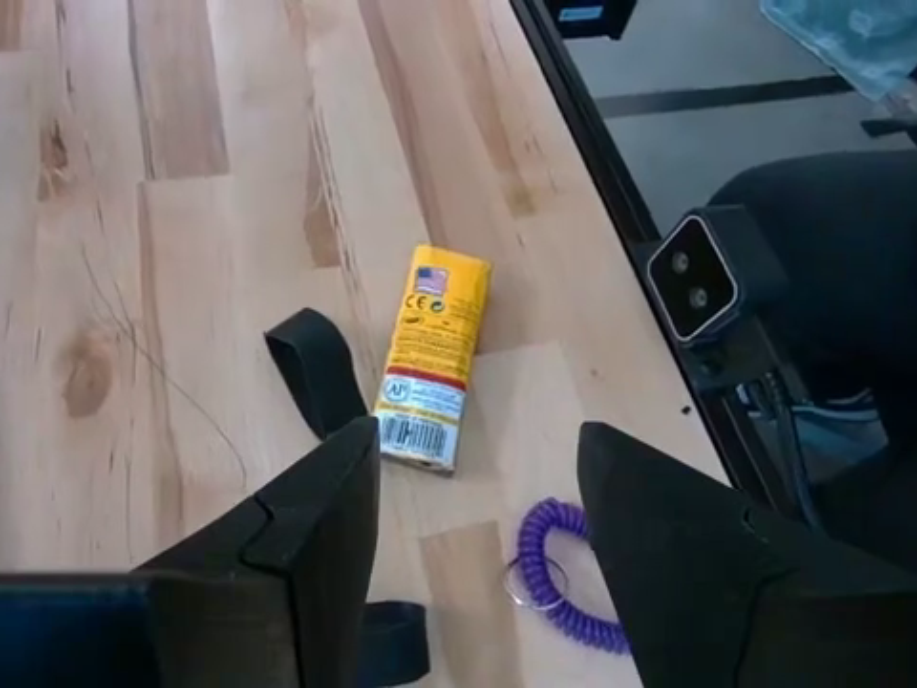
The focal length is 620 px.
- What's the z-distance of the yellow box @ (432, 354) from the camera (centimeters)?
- 25.1 centimeters
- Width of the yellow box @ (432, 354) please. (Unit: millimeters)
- 33 millimeters
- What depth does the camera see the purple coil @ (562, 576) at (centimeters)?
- 23.2 centimeters
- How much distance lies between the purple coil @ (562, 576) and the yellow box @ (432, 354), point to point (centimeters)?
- 9.8 centimeters
